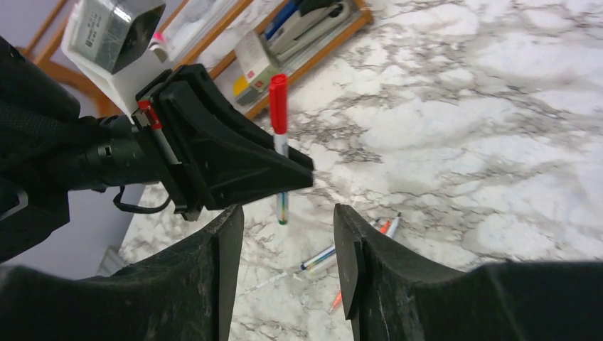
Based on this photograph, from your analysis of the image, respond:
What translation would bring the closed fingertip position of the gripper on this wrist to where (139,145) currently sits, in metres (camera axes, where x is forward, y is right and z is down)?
(0.046, -0.097, -0.036)

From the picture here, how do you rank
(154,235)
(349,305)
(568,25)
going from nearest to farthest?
(349,305) → (568,25) → (154,235)

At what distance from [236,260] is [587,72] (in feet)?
1.369

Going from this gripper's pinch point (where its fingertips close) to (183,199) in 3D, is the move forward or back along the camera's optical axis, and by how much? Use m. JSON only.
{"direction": "forward", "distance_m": 0.074}

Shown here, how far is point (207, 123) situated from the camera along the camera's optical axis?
0.203 metres

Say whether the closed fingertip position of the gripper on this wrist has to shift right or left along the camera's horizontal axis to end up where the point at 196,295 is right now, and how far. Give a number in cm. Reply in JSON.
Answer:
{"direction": "left", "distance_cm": 2.1}

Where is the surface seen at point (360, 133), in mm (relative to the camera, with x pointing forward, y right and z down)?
(461, 84, -58)

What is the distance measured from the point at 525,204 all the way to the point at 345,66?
32.5cm

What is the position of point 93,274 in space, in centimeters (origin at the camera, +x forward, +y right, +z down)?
(75.4, -52.0, 25.2)

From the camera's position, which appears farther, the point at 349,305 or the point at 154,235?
the point at 154,235

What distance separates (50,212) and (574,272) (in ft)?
0.963

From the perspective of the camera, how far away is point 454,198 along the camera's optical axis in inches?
14.51

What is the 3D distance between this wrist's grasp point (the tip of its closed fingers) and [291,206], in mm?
347

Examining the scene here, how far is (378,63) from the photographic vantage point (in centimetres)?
47.6

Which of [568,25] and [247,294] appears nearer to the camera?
[568,25]

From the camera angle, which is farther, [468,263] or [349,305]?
[468,263]

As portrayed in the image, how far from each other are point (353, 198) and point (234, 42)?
1.554ft

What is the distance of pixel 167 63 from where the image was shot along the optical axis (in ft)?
1.699

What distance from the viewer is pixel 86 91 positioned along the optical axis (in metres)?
0.569

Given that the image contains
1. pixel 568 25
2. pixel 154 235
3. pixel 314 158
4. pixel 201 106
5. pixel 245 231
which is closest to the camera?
pixel 201 106

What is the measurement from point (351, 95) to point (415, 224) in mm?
223

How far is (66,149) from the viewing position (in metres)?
0.220

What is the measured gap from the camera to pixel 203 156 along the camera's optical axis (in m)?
0.218

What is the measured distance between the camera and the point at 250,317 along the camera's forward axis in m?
0.481

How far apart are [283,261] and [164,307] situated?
1.407 ft

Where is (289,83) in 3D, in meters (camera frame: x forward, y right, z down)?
(0.527, -0.025, -0.153)

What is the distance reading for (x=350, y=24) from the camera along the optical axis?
0.495m
